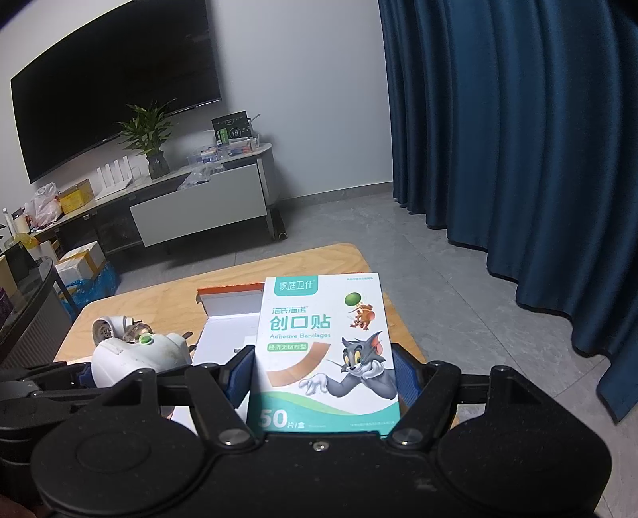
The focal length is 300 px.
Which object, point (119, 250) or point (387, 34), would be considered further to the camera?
point (119, 250)

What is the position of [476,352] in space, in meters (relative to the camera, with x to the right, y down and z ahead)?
(0.415, 0.197, 0.712)

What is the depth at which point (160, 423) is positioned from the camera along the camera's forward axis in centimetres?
5.5

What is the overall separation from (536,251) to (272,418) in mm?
896

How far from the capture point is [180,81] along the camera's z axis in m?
1.086

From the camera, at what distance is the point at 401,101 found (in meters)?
1.214

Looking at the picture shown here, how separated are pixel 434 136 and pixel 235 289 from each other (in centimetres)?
108.7

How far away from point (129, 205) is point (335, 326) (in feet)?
4.622

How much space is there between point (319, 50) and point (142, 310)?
1458 millimetres

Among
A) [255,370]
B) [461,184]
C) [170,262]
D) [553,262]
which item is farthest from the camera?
[170,262]

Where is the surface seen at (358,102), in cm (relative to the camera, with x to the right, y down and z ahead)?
(19.0, -95.0, 138.1)

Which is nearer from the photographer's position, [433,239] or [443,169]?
[443,169]

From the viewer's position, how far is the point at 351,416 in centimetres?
10.5

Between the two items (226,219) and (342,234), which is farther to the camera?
(342,234)

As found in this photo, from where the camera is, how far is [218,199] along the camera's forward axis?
44.01 inches

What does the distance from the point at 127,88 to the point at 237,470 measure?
169.0 centimetres

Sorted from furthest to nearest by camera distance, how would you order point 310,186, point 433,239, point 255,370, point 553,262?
point 310,186
point 433,239
point 553,262
point 255,370

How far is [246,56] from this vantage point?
1145 millimetres

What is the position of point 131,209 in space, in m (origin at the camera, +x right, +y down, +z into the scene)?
(-0.799, -0.294, 1.033)

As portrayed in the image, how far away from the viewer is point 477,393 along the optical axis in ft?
0.266

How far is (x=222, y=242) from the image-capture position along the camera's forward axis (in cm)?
146.0

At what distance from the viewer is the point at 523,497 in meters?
0.032

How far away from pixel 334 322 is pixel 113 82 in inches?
66.91
